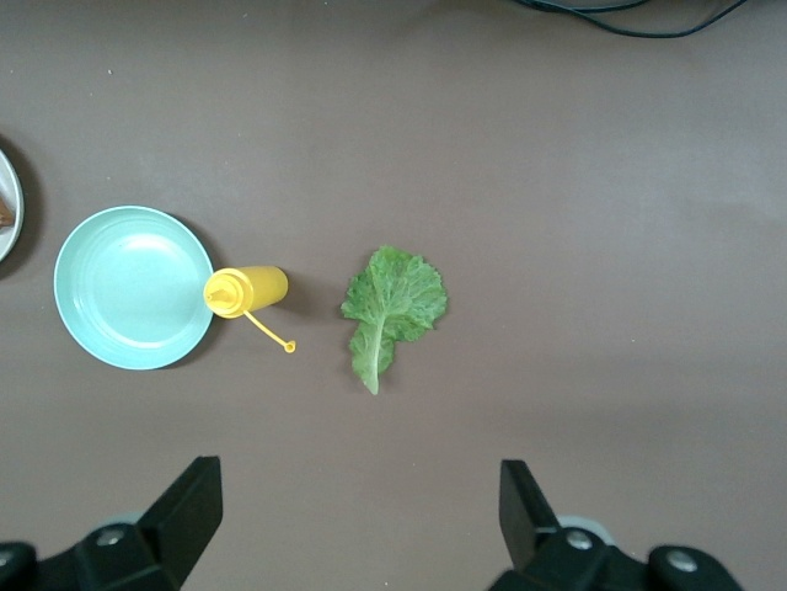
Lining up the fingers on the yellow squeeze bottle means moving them 0.134 m to the left and 0.032 m up.
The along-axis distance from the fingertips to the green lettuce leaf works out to 0.412 m.
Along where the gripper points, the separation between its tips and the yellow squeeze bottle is 0.283 m.
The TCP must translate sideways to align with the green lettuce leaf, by 0.016 m to the right.
